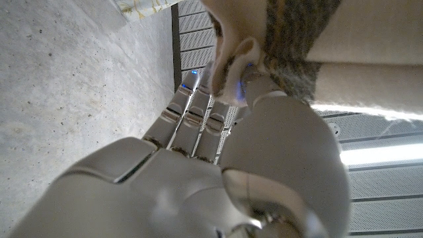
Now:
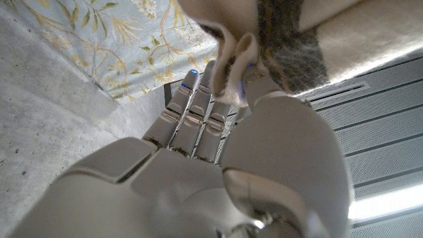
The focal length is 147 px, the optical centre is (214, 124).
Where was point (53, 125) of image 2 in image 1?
[68, 18]
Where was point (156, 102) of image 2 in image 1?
[163, 34]
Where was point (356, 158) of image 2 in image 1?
[350, 119]
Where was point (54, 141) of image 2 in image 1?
[71, 35]
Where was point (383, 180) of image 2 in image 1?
[367, 140]
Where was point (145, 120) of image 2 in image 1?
[152, 49]
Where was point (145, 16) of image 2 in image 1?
out of view
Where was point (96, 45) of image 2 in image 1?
out of view
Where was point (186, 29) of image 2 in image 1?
out of view
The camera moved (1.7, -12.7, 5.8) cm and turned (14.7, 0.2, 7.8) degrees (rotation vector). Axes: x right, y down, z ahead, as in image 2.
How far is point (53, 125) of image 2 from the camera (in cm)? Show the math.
Match in image 1: (68, 18)
Lens distortion: small, but non-square pixels can throw off triangulation
Depth ≈ 49.1 cm
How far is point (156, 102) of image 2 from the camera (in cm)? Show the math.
Match in image 1: (163, 34)
Lens distortion: small, but non-square pixels can throw off triangulation
Depth ≈ 137.8 cm
